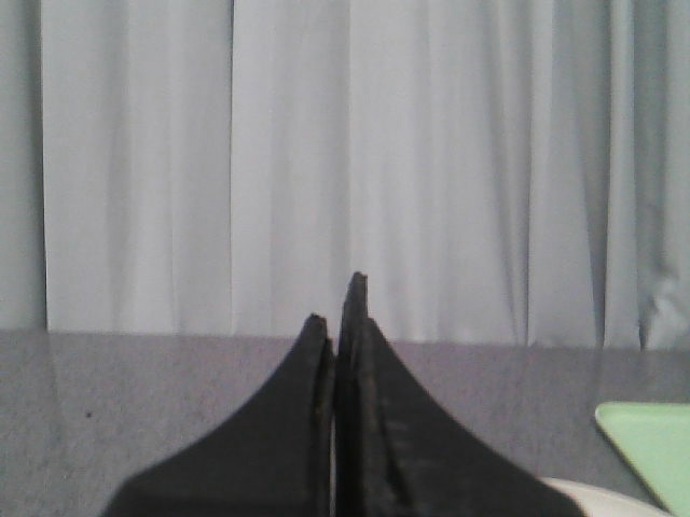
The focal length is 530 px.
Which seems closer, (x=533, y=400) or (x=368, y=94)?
(x=533, y=400)

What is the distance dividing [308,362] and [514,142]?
0.72 metres

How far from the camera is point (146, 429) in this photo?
21.90 inches

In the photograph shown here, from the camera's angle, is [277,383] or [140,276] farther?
[140,276]

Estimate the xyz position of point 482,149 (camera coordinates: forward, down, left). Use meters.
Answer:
(0.756, -0.122, -0.195)

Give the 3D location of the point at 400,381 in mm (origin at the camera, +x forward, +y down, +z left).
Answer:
(91, 25, -9)

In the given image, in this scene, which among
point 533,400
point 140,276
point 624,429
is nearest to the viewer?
point 624,429

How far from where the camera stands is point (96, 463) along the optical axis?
498 millimetres

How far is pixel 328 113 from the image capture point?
0.76 meters

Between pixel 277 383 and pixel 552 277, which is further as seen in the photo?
pixel 552 277

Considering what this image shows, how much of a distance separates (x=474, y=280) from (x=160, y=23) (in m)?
0.59

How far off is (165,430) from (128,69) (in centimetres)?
50.9

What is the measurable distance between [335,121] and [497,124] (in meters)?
0.23

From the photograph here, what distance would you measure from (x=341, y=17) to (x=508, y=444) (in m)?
0.58

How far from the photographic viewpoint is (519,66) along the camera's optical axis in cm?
74.1

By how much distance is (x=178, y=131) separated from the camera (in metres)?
0.78

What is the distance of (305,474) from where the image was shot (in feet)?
0.20

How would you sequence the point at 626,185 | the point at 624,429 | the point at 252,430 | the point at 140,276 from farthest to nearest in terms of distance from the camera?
the point at 140,276 > the point at 626,185 > the point at 624,429 > the point at 252,430

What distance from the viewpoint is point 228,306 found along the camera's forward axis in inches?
32.12

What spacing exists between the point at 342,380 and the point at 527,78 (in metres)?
0.72

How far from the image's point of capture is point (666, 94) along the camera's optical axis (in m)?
0.74

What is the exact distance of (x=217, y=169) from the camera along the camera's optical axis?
782 mm

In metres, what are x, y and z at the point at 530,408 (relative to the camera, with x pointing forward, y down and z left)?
(0.611, 0.200, -0.213)
